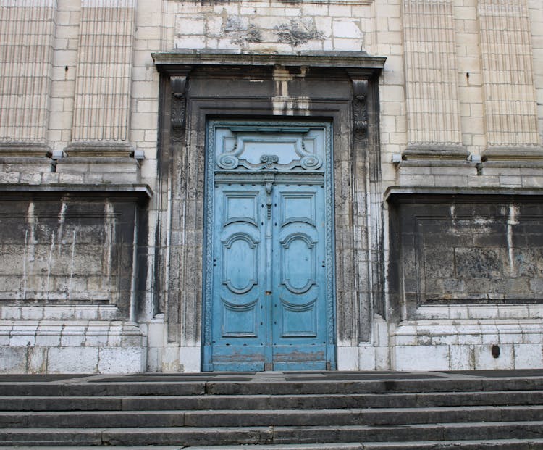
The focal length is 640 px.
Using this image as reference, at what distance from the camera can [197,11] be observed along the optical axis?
34.6 ft

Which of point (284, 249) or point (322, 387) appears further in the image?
point (284, 249)

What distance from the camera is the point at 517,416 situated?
20.0 ft

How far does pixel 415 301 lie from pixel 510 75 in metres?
4.06

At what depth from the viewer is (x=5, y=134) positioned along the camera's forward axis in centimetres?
988

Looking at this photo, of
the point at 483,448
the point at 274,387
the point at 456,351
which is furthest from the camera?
the point at 456,351

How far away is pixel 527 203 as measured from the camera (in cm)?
977

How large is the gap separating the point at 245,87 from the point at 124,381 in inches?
207

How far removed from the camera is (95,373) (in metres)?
8.88

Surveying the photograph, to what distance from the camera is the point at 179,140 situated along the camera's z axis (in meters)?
10.1

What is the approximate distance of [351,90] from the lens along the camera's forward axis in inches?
408

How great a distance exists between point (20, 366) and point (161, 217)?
2.89m

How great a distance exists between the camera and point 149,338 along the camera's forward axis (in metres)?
9.48

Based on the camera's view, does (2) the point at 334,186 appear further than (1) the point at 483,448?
Yes

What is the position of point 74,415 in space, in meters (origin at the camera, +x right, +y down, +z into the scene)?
(-1.82, 1.76, 5.93)

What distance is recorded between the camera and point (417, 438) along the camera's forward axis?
18.7 feet

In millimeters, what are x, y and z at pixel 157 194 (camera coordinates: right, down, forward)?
(-1752, -467, 9867)

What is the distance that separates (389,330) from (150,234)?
3871mm

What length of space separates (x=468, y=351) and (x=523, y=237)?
6.47 ft

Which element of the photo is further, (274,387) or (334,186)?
(334,186)

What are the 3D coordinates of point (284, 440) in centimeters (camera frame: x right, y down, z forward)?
(11, 190, 565)

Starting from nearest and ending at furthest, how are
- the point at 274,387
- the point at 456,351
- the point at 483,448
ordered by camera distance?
the point at 483,448, the point at 274,387, the point at 456,351

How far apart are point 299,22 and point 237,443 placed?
7.22 meters
